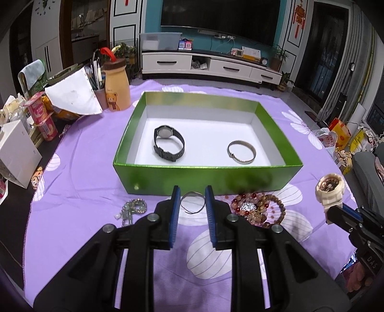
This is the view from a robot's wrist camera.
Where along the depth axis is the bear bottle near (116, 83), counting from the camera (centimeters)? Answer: 31.1 cm
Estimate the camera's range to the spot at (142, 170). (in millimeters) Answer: 166 mm
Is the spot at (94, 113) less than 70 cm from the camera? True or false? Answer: true
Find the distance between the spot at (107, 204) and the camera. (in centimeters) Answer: 18.7 cm
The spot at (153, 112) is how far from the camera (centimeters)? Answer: 33.4 cm
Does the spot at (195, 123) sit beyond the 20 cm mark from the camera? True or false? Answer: true
